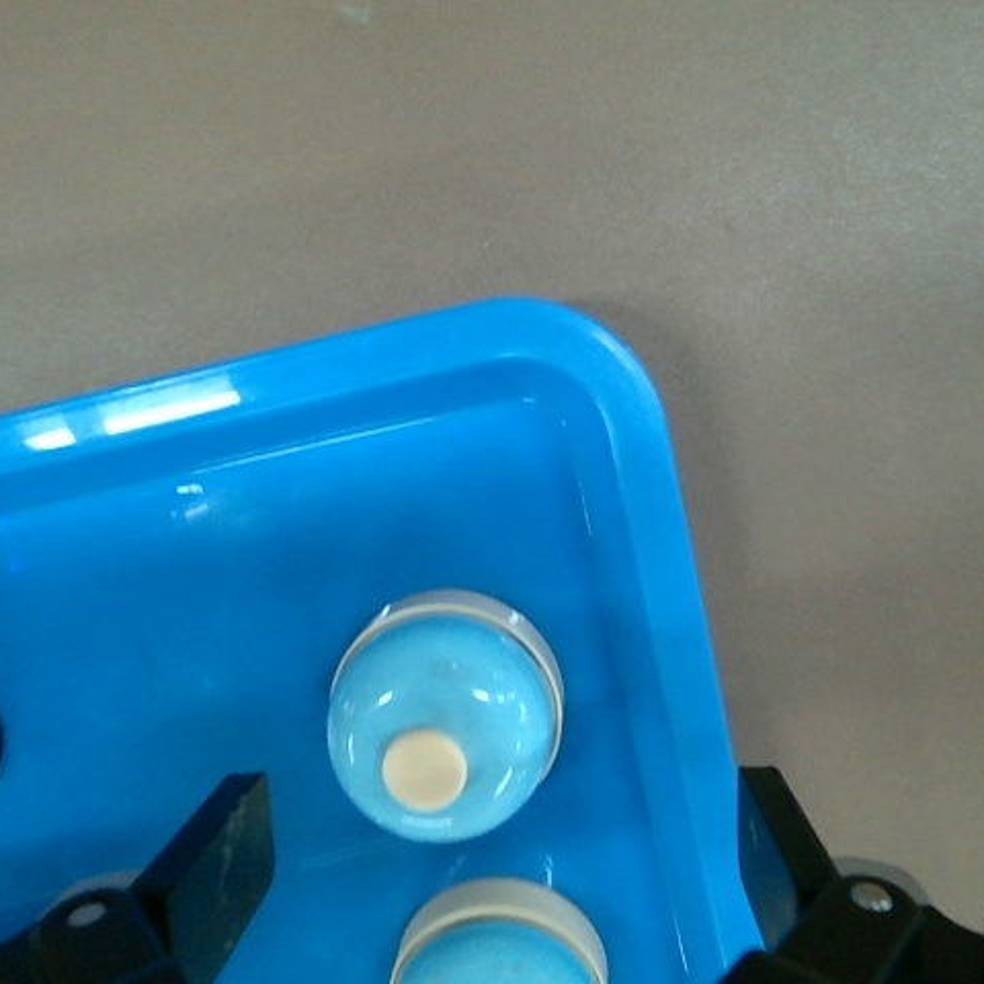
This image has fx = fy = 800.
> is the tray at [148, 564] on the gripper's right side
no
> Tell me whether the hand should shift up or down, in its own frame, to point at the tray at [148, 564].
up
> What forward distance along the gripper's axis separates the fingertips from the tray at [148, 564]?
about 6.4 cm
